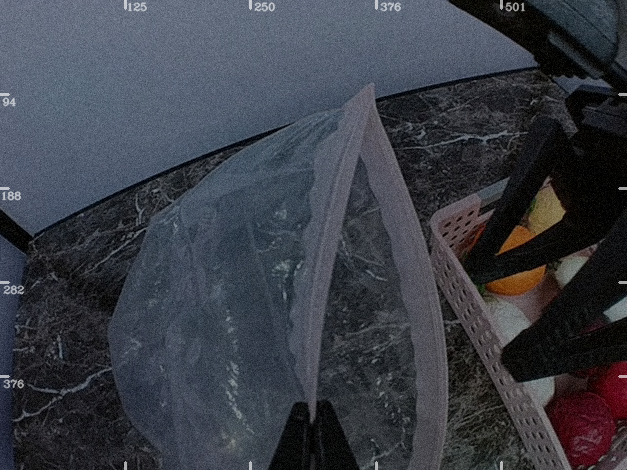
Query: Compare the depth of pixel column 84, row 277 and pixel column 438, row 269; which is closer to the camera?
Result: pixel column 438, row 269
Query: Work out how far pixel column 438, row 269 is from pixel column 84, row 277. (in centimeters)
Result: 48.5 centimetres
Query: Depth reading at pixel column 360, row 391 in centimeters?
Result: 29.8 centimetres
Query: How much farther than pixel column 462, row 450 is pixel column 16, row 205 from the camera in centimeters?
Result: 23.2 centimetres
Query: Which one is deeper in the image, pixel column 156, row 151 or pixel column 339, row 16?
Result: pixel column 156, row 151
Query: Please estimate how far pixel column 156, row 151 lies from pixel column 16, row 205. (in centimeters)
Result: 32.1 centimetres
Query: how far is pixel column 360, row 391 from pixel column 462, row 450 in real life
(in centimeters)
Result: 12.0 centimetres
